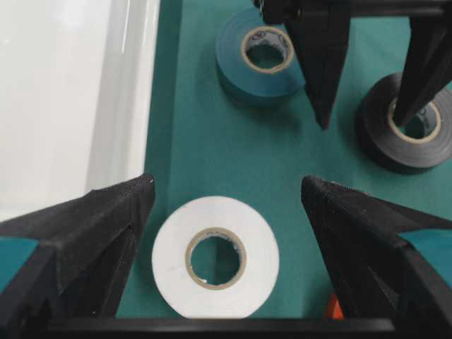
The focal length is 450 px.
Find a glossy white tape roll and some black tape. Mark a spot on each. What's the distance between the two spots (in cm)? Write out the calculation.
Glossy white tape roll: pixel (223, 217), depth ≈ 27.4 cm
Black tape: pixel (396, 153), depth ≈ 29.5 cm
Difference across the image ≈ 12.1 cm
Depth difference = 29.5 - 27.4 = 2.1 cm
Distance = sqrt(difference across the image^2 + depth difference^2) = sqrt(12.1^2 + 2.1^2) = 12.3 cm
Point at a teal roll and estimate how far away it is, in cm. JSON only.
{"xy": [261, 87], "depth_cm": 30.5}
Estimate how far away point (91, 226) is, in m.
0.107
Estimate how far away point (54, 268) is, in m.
0.090
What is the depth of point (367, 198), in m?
0.129
